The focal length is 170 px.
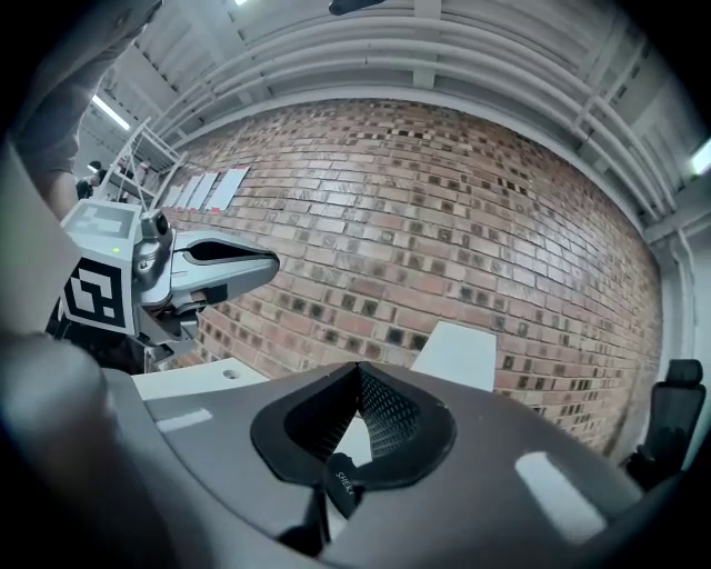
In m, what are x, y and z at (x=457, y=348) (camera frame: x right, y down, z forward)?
(0.196, 0.132, 0.291)

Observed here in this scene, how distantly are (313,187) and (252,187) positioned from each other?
1.160ft

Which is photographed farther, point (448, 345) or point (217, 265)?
point (448, 345)

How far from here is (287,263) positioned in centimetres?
56.9

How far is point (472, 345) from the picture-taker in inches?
11.08

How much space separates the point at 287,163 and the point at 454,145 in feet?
2.657

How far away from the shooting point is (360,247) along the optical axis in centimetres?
54.5

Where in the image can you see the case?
(340, 487)

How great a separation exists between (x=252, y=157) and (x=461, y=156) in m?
1.108

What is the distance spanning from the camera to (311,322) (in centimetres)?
51.6

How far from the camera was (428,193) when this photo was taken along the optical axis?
0.554m

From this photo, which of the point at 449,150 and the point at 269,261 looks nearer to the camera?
the point at 269,261

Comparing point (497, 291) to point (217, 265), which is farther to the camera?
point (497, 291)

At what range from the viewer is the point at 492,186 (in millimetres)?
526

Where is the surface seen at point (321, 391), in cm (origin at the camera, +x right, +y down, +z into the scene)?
(-1.6, 5.0, 6.7)

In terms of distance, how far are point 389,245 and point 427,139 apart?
1.969 ft

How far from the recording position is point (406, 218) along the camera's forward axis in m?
0.545

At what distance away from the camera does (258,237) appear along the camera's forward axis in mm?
612
